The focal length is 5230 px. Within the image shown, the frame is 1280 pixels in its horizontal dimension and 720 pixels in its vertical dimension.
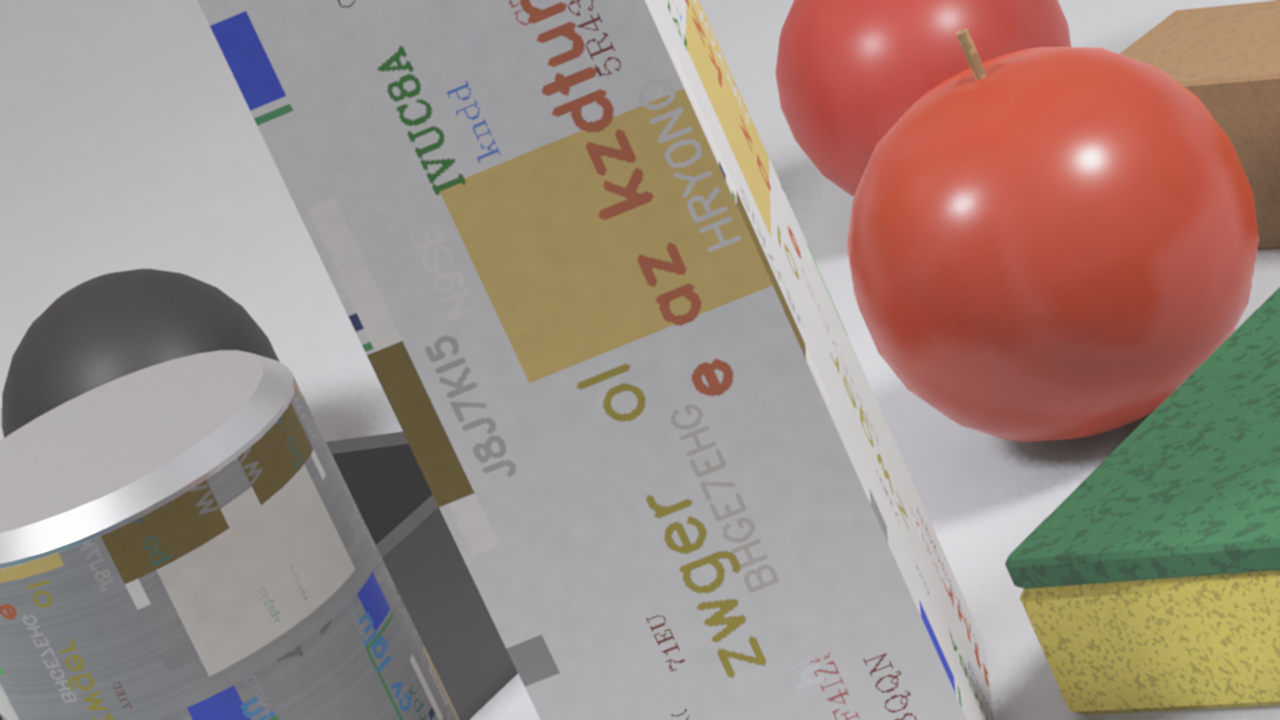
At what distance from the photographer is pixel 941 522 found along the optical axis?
1.042m

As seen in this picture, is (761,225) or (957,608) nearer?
(761,225)

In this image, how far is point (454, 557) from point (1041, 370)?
127 mm

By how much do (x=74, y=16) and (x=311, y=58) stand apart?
948 mm

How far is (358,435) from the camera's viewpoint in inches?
49.14

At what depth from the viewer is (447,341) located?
88.2 cm

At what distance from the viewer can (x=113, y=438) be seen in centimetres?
93.4

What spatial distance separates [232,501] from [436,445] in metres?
0.044

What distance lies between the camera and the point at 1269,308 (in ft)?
3.209

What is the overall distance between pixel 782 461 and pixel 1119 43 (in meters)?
0.413

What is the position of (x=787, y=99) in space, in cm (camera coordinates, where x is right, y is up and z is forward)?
(3.4, 6.0, 120.6)

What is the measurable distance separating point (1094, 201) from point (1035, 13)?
192 mm

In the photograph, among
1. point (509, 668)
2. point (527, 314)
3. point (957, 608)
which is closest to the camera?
point (527, 314)

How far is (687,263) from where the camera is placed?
0.876 m

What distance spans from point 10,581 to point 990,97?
23.1 cm

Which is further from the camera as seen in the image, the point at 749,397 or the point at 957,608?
the point at 957,608

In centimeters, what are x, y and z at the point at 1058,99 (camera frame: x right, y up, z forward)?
(8.2, 5.1, 101.9)

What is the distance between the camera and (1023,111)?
3.340 ft

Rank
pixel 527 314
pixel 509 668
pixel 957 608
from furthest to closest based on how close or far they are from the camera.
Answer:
pixel 509 668, pixel 957 608, pixel 527 314

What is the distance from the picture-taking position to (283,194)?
1.475 metres

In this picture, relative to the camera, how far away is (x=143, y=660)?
91.1cm

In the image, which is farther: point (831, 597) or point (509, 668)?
point (509, 668)

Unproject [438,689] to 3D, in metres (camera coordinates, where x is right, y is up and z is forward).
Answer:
(-0.037, -0.060, 0.951)
